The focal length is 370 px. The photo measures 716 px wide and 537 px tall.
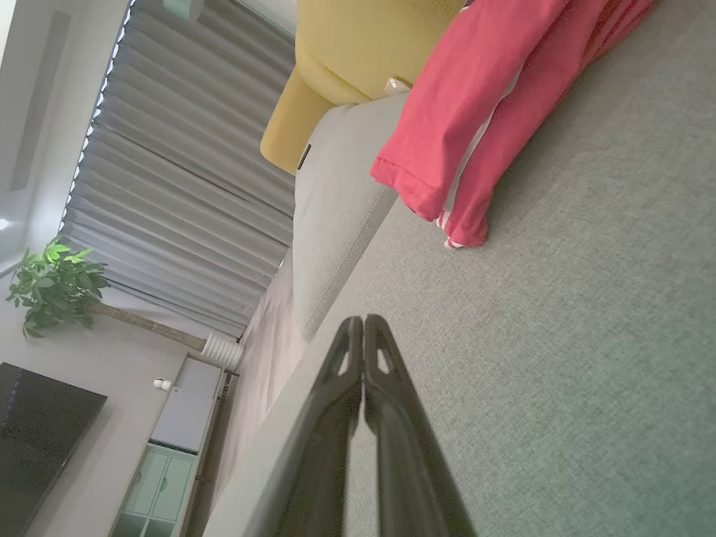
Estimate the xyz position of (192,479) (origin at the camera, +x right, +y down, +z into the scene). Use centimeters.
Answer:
(-103.7, 131.9, 218.3)

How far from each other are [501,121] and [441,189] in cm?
5.0

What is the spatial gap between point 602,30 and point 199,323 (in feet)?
14.956

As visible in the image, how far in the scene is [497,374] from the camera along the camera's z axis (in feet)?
0.581

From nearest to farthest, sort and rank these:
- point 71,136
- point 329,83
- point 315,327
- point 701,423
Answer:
point 701,423 → point 315,327 → point 329,83 → point 71,136

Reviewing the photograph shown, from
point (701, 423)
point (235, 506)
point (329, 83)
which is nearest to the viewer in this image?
point (701, 423)

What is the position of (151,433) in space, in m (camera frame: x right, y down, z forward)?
(-1.350, 1.079, 2.303)

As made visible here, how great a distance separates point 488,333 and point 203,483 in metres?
3.031

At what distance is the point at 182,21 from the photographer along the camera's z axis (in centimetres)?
321.3

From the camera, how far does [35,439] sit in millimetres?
2123

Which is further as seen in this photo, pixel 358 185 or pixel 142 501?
pixel 142 501

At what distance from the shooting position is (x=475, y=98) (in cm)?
21.2

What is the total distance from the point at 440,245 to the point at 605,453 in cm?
17.3

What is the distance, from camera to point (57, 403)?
2405mm

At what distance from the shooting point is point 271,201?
3.875m

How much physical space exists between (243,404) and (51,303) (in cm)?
183.4

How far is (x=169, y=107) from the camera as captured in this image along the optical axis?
11.264ft

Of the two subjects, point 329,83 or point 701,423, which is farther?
point 329,83

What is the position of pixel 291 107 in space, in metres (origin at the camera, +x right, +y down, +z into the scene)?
(-0.478, -1.152, 2.720)

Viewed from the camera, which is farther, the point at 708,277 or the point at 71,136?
the point at 71,136

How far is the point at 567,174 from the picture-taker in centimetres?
19.7

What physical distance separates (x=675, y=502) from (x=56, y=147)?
4.463 m

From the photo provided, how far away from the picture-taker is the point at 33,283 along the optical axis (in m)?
2.886
